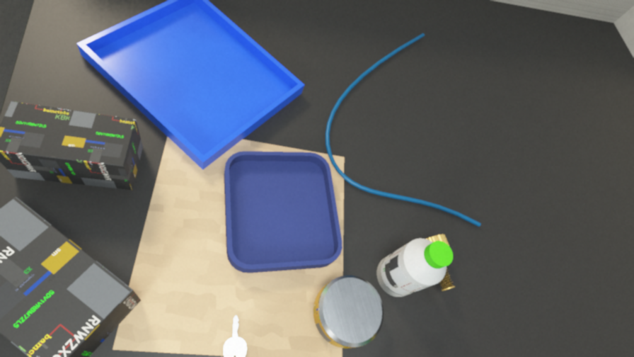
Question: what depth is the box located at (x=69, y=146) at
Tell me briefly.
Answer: Estimated at 44.0 cm.

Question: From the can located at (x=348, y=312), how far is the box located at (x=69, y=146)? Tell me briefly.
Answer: That's roughly 37.7 cm.

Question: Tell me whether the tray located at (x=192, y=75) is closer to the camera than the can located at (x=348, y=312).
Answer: no

